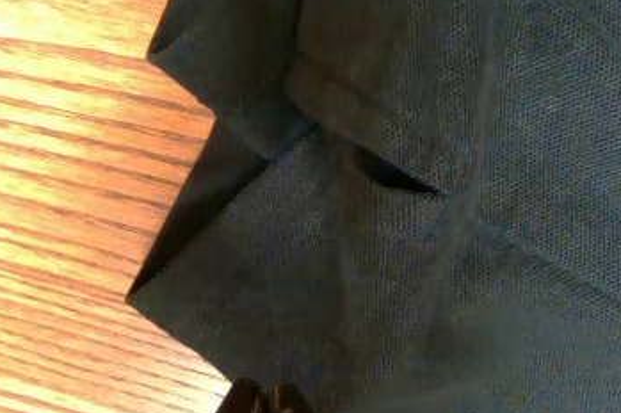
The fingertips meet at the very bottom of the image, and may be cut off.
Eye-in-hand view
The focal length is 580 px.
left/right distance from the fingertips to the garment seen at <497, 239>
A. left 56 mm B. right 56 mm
B
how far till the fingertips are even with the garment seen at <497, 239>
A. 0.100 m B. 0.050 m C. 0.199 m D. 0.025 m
B
